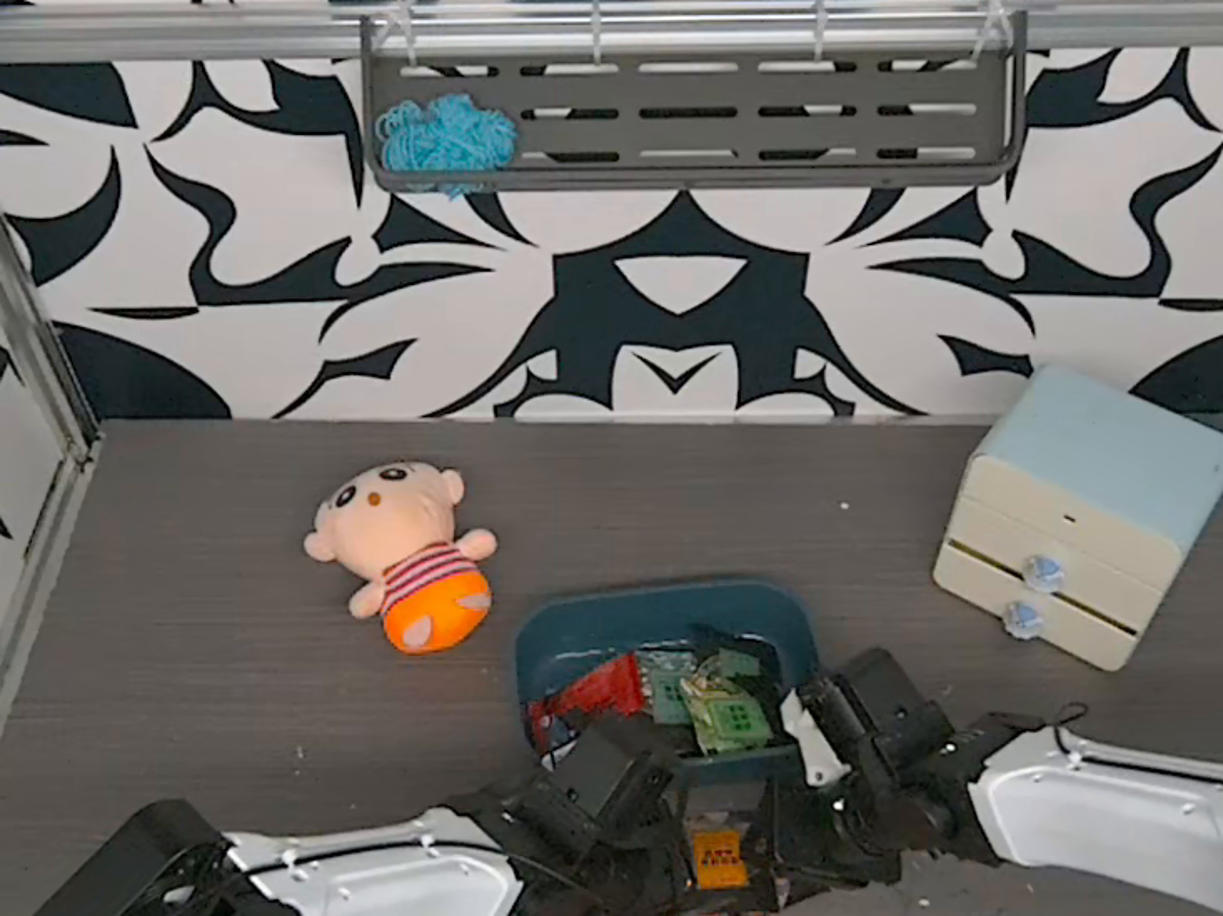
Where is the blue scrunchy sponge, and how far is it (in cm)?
(451, 142), 92.1 cm
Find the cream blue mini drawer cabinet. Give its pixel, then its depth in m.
(1070, 524), 0.973 m
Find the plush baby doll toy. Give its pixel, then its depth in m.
(392, 523), 1.047 m
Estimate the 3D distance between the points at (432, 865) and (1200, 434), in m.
0.722
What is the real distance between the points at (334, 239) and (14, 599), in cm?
44.5
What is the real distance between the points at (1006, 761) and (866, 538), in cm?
48.3
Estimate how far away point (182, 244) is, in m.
1.107
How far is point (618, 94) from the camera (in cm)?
94.4
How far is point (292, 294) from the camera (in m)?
1.124
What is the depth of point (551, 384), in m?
1.232
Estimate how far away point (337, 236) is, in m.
1.104
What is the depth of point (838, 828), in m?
0.807
